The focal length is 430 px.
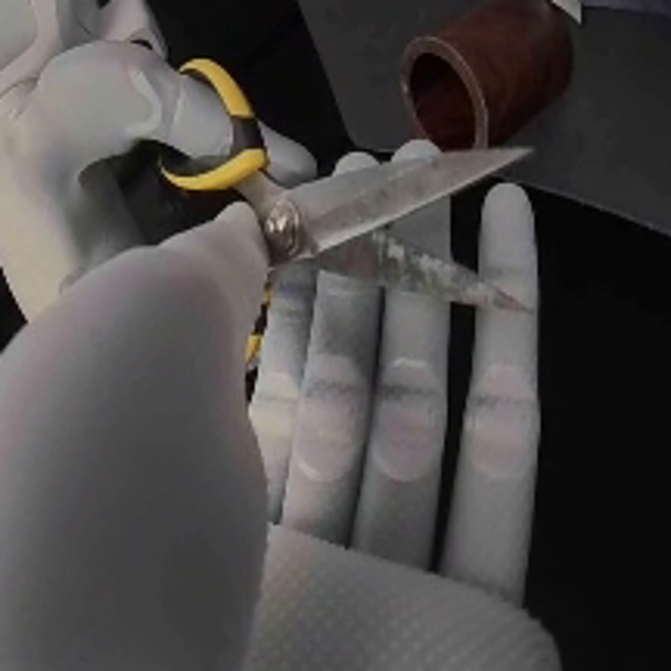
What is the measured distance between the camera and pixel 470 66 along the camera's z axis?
0.25 metres

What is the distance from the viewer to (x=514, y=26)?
0.27 metres

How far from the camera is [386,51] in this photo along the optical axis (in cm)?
48.5

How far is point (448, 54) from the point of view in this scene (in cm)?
25.8

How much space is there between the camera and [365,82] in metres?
0.56

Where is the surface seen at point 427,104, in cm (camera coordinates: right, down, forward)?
(8.0, -14.4, 32.1)

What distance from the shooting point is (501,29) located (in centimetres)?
26.3

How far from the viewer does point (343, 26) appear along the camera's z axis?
534 millimetres

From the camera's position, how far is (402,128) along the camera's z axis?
543 mm

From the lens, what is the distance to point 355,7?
487 mm
